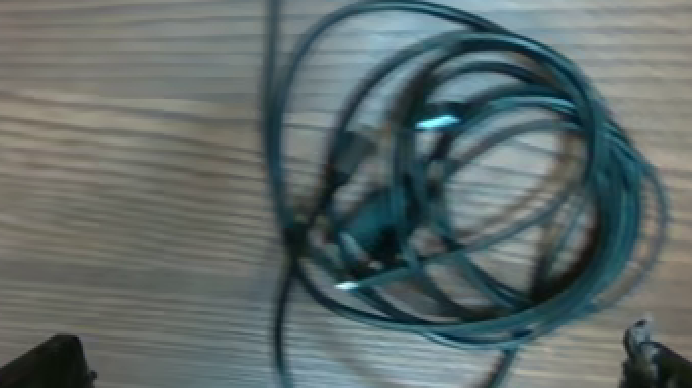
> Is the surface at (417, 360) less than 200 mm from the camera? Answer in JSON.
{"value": false}
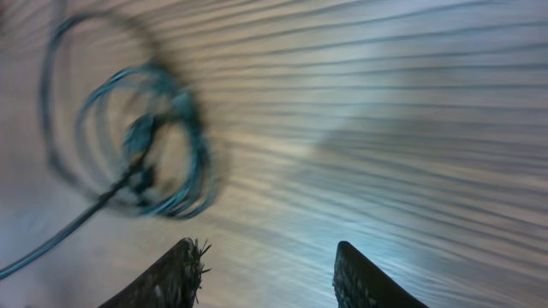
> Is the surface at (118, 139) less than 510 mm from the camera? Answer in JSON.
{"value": true}
